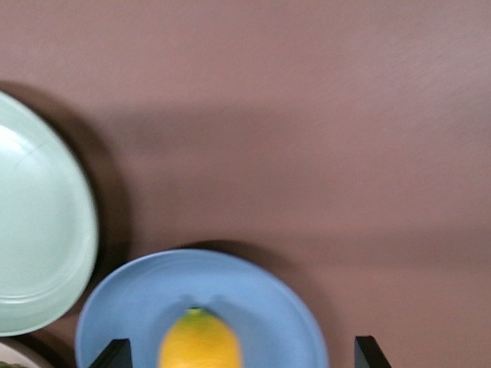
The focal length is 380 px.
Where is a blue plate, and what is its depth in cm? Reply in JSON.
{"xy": [142, 298], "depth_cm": 30.3}
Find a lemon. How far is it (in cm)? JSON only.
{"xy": [200, 359], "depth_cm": 25.6}
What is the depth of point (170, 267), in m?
0.293
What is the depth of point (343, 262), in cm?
29.2
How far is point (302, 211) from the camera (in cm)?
28.3
